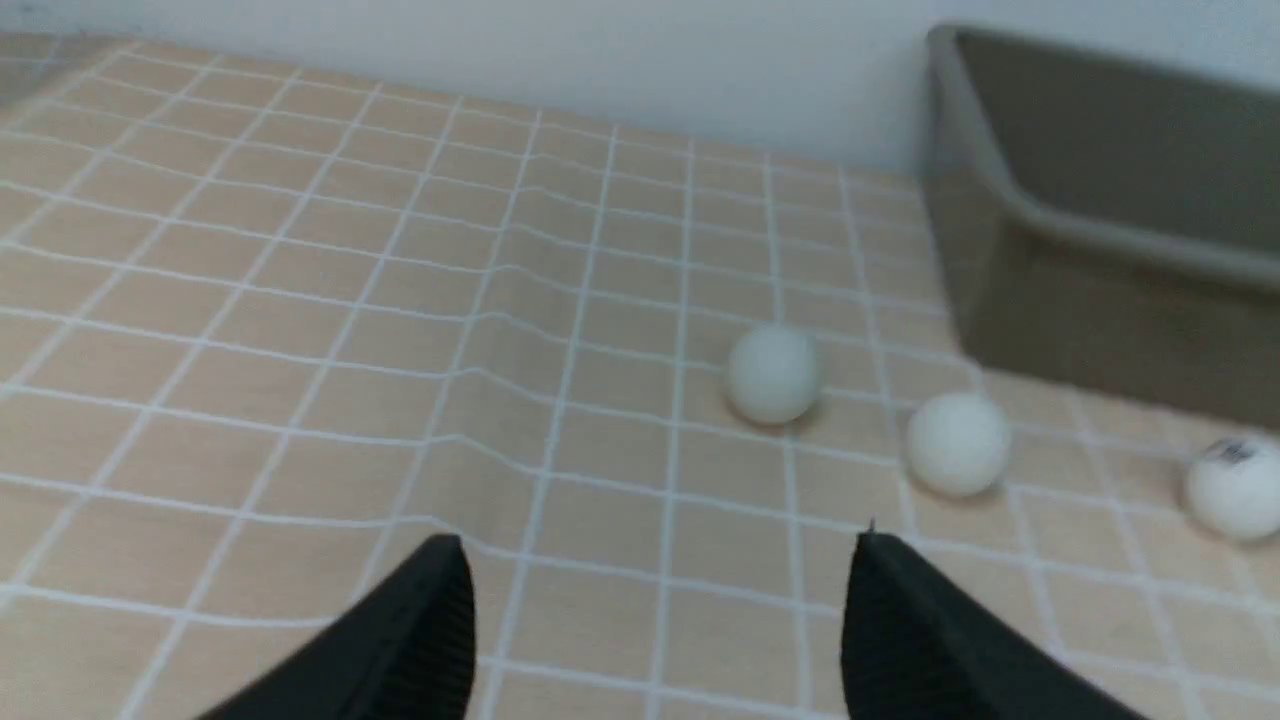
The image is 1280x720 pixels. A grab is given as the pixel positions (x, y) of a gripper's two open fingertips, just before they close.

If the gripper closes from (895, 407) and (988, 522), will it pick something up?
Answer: Yes

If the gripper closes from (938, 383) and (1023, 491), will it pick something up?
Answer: No

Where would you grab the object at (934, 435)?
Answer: [[861, 408], [1039, 517]]

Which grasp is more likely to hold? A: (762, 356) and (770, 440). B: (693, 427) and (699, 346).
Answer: A

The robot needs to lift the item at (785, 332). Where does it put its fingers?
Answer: [[692, 385], [839, 412]]

